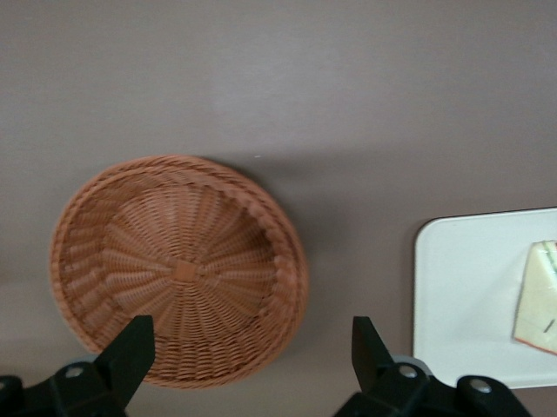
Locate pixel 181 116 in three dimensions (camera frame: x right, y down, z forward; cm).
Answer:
(-11.4, -11.1, 38.7)

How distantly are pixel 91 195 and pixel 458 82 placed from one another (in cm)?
42.3

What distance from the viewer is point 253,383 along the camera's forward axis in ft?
1.593

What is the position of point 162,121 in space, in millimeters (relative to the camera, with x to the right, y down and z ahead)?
(-137, -106, 388)

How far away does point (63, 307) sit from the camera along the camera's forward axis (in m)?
0.392

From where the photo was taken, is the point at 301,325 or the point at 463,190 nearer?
the point at 463,190

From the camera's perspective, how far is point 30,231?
1.389 feet

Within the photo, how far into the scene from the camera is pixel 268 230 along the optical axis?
38.9 centimetres

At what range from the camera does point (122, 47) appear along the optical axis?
14.47 inches

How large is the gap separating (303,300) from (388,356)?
0.921 feet

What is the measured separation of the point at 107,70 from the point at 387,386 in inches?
16.26

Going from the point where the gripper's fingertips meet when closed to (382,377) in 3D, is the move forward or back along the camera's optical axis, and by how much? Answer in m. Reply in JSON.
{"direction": "back", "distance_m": 0.061}

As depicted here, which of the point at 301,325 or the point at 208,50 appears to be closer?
the point at 208,50

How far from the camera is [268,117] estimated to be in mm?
388

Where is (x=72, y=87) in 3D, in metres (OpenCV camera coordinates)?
(-0.235, -0.142, 0.378)

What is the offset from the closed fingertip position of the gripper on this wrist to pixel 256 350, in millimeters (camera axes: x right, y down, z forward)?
(-19, 120, 257)

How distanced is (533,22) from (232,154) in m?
0.358

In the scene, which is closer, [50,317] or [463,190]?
[463,190]

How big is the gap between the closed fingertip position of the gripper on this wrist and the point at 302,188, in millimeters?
263

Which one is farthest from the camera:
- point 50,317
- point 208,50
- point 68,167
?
point 50,317

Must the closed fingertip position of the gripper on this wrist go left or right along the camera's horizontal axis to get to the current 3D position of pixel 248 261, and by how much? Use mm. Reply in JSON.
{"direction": "left", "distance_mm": 28}

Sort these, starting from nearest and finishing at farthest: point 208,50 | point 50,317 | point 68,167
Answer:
point 208,50, point 68,167, point 50,317

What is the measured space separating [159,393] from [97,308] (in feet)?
0.555

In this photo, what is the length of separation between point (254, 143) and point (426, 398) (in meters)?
0.336

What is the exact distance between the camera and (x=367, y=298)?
0.450 m

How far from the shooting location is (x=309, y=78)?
0.377 metres

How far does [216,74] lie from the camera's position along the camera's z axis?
1.231ft
